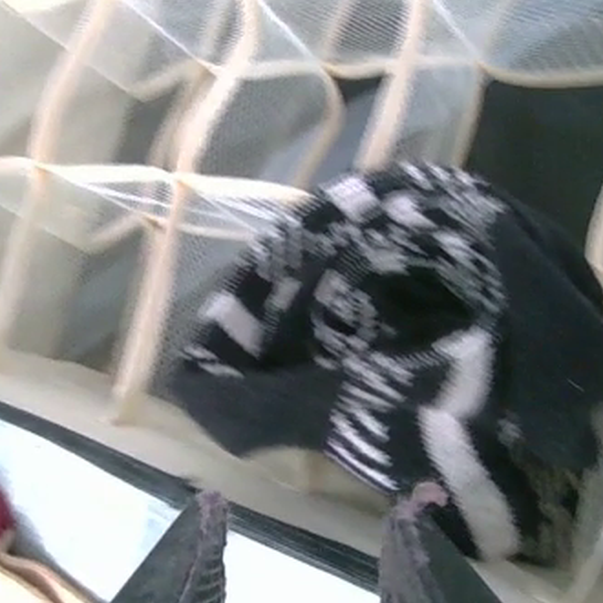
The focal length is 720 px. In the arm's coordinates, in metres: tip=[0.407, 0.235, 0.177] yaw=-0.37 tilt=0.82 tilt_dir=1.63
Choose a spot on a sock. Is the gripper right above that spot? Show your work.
Sock: pixel (415, 384)
Going straight down, the gripper lands at: (501, 494)
Offset right in the picture ≈ 0.003 m
Offset up in the picture ≈ 0.025 m
Picture right, in the arm's axes = (cos(yaw), sin(yaw)) = (cos(-0.37), sin(-0.37)) = (0.932, -0.362)
Picture up, in the arm's axes = (-sin(yaw), cos(yaw)) = (0.362, 0.932)
Move = offset right * picture right + offset up * picture up = 0.003 * (0.932, -0.362) + 0.025 * (0.362, 0.932) = (0.012, 0.022) m
Goal = tip + move = (0.407, 0.235) + (0.012, 0.022) = (0.419, 0.257) m
Length of the move = sqrt(0.012^2 + 0.022^2) = 0.025 m
Lined up (within 0.02 m)? 0.025 >= 0.02, so no
